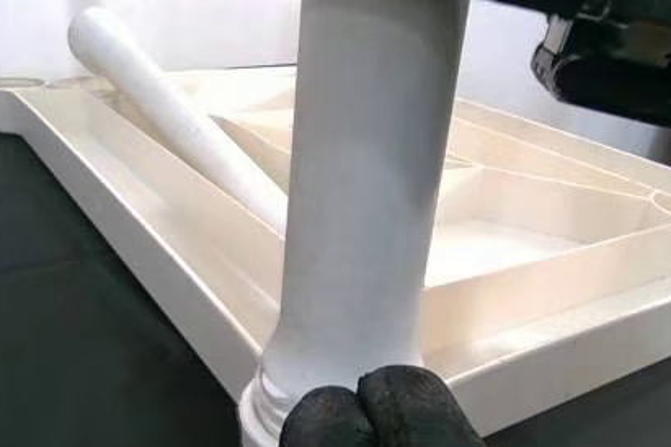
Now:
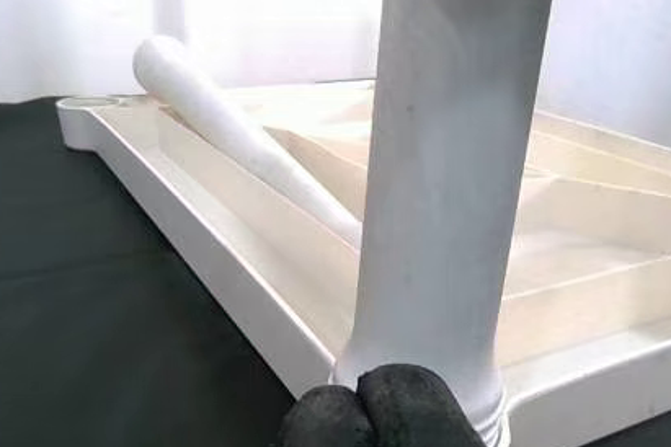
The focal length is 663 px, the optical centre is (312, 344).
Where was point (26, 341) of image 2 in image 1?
out of view
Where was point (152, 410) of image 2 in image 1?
[98, 437]
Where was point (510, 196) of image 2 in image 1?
moved
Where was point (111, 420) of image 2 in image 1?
out of view
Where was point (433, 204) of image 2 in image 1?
moved
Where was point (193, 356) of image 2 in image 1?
[133, 371]
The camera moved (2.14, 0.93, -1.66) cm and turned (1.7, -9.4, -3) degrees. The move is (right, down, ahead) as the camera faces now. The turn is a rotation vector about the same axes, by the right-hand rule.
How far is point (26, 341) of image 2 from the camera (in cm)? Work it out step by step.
Same point in image 1: out of view, so can't triangulate
Depth ≈ 26.5 cm
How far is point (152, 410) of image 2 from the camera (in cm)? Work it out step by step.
Same point in image 1: (98, 437)
Lens distortion: small
Corrected for the turn = (98, 437) rotated by (-1.7, 9.4, 3) degrees = (208, 445)
Parallax in x = 208 - 152 = 56 px
Pixels from centre = 208 - 312 = -104 px
Depth = (focal length · move right - pixels from centre · move ahead) / parallax = (663 · 2.14 - (-104) · (-1.66)) / 56 = (1418.82 - 172.64) / 56 = 1246.18 / 56 = 22.3 cm
